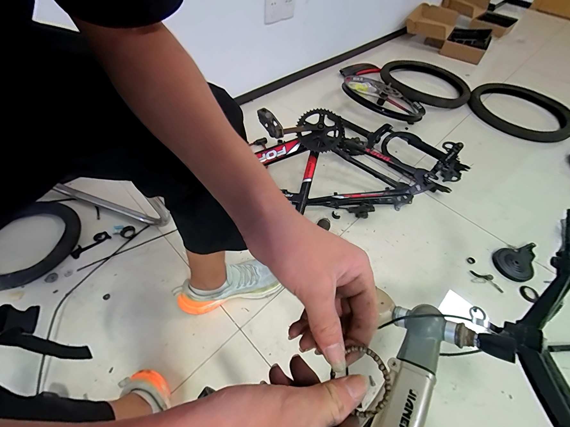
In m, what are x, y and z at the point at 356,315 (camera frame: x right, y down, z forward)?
(0.053, 0.076, 0.190)

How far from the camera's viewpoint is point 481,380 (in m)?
0.606

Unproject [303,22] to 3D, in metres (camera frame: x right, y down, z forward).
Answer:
(0.093, -0.952, 1.270)

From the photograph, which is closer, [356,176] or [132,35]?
[132,35]

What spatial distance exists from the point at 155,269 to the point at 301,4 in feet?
4.269

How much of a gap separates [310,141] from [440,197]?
0.555 m

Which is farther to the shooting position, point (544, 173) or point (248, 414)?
point (544, 173)

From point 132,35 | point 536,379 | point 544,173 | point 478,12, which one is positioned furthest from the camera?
point 478,12

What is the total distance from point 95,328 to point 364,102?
121.0 centimetres

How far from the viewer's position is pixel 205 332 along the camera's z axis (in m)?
0.638

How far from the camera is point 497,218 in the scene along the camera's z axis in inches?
37.22

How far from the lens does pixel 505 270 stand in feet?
2.554

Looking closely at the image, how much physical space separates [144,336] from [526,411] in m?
0.893

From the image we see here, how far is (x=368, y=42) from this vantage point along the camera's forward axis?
5.317 ft

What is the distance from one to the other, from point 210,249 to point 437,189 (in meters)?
0.879

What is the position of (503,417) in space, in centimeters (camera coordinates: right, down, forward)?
(48.4, 45.3, 56.6)

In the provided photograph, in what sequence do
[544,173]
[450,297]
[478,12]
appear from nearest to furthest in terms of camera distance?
[450,297], [544,173], [478,12]

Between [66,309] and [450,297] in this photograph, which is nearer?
[66,309]

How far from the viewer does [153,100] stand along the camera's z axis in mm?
232

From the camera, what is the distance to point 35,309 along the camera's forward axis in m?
0.372

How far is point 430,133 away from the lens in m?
1.313

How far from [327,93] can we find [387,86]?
31.9 cm

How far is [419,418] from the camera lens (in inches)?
15.76
